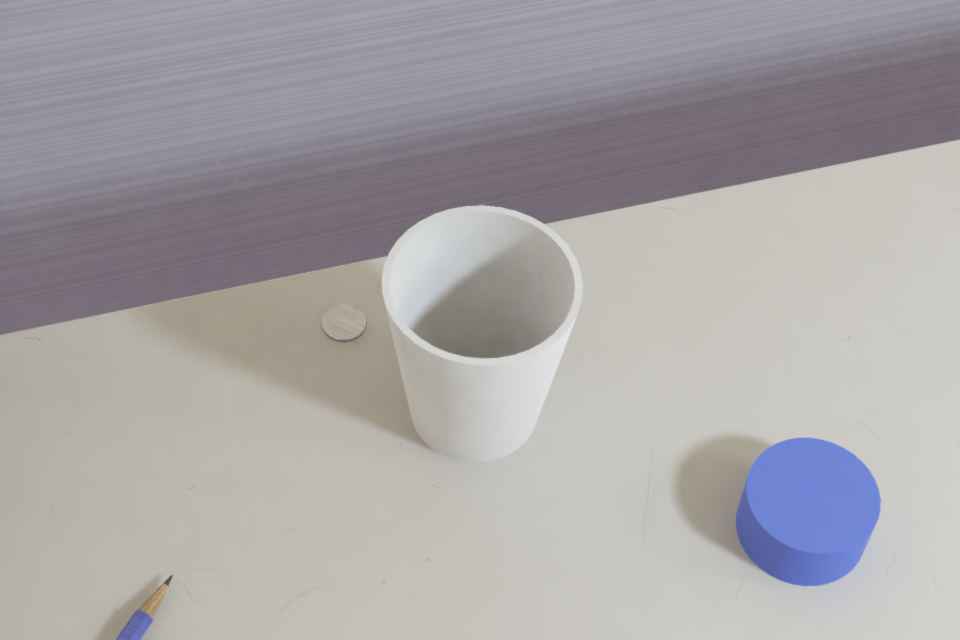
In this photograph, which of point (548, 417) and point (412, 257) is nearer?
point (412, 257)

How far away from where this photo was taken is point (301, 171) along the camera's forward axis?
1.22m

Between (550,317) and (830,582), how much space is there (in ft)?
0.50

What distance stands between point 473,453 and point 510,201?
0.63m

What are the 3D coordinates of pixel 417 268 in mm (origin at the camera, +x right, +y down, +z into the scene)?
(-25, -20, 682)

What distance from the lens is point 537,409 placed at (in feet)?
2.28

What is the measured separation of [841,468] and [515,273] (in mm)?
151

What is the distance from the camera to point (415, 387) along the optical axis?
0.67m

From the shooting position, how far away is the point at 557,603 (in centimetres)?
67.2

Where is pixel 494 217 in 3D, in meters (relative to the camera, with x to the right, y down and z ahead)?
(0.006, -0.040, 0.678)

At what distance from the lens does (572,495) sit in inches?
27.62

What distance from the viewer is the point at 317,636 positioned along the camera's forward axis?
0.66m

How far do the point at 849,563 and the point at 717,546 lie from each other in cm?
5.2

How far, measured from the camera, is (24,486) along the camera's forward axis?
0.69 metres

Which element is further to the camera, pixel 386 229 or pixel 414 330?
pixel 386 229

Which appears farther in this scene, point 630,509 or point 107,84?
point 107,84

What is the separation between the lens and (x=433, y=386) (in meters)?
0.66
